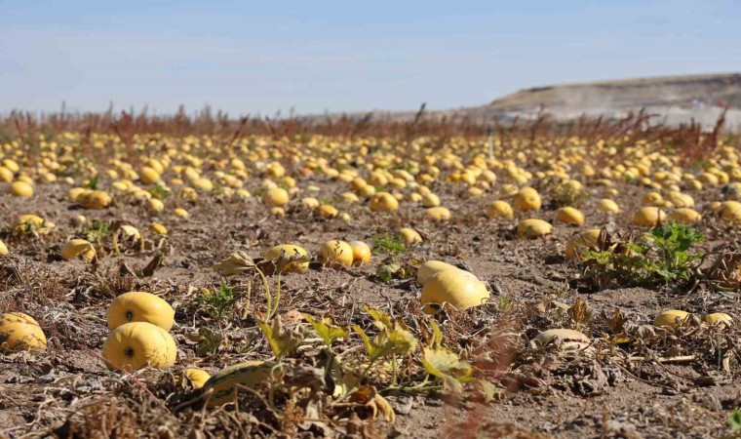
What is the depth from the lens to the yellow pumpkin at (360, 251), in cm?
617.6
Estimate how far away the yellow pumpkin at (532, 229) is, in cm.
736.7
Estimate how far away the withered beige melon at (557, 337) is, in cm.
368.2
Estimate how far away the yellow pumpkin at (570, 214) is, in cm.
844.5
